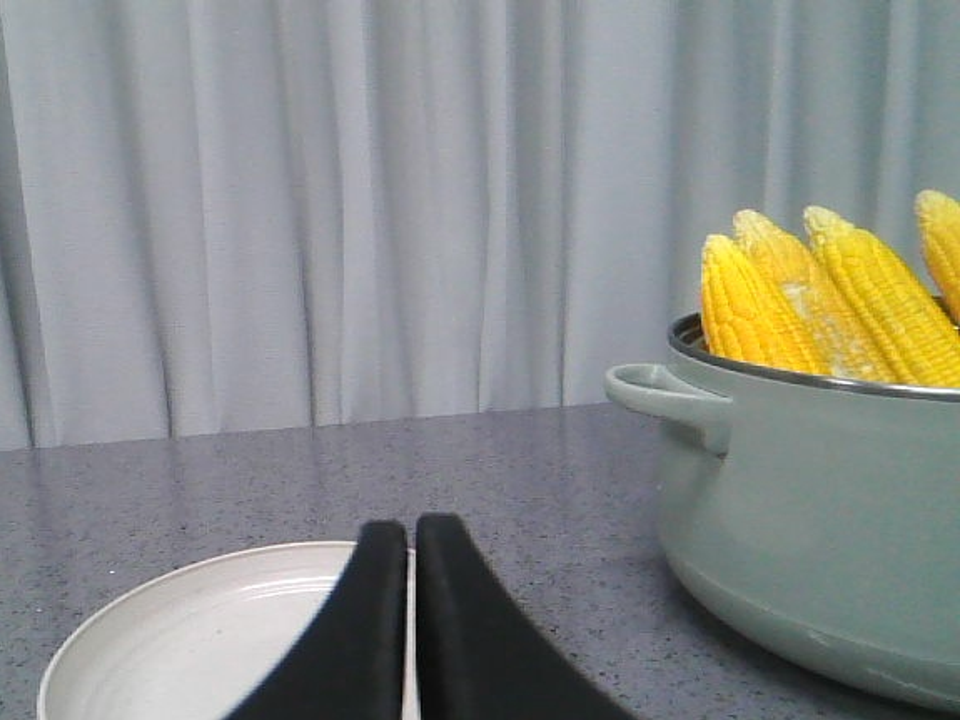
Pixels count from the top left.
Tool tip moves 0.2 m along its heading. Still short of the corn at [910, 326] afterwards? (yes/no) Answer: yes
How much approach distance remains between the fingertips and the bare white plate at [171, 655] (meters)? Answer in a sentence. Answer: In the pointing direction, the distance still to close between the jaws and the bare white plate at [171, 655] is 0.202 m.
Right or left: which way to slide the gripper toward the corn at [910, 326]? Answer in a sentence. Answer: In the photo, the corn at [910, 326] is found to the right of the gripper.
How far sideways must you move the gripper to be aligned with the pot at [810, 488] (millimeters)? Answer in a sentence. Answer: The off-center distance of the pot at [810, 488] from the gripper centerline is 155 mm to the right.
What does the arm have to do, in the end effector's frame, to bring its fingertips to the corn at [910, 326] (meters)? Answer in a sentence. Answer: You'd move 0.261 m to the right, 0.067 m down and 0.298 m forward.
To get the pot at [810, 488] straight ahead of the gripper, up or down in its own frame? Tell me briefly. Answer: You'd move down.
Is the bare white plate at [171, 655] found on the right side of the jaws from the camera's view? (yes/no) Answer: no
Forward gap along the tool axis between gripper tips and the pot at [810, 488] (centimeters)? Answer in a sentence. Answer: Ignoring sideways offset, the pot at [810, 488] is ahead of the fingertips along the approach axis by 17.3 cm.
